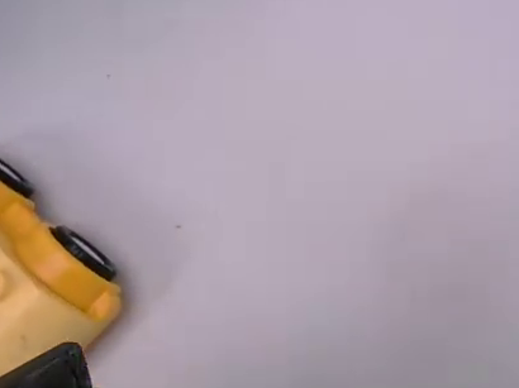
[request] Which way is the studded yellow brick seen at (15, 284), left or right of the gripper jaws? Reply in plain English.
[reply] Relative to the end effector, the studded yellow brick seen at (15, 284) falls on the left.
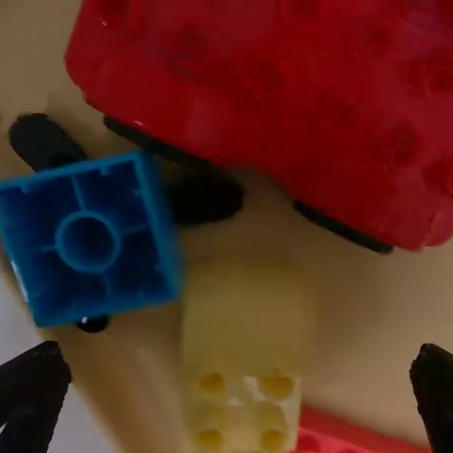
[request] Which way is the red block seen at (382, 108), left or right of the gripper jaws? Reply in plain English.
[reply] Relative to the end effector, the red block seen at (382, 108) falls on the right.
